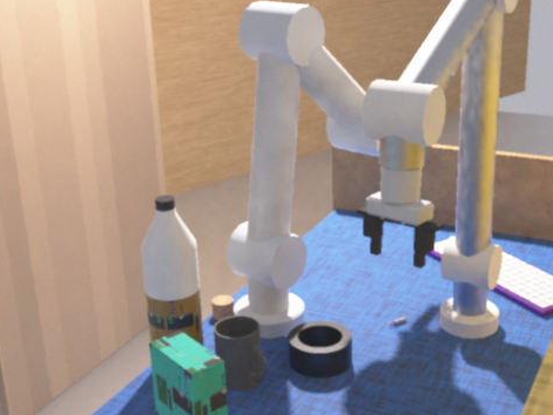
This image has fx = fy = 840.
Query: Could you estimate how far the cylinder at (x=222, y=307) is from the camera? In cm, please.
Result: 158 centimetres
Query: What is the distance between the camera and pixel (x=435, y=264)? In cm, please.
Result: 178 centimetres
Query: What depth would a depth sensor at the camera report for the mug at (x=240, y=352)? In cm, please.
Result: 134 centimetres
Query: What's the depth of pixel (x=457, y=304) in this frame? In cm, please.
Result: 150 centimetres
